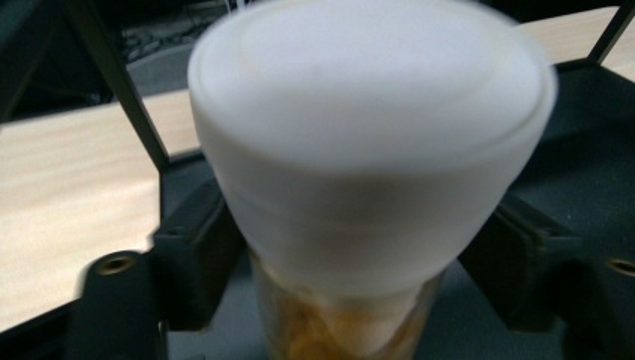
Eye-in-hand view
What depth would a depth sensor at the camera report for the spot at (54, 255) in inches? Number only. 8.3
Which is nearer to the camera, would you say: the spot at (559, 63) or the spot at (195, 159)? spot at (195, 159)
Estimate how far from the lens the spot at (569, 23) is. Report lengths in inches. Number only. 16.3
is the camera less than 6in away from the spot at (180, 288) yes
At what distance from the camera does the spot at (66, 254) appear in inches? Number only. 8.4
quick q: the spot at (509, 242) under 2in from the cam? no
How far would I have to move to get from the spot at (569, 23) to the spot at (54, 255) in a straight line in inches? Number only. 23.4
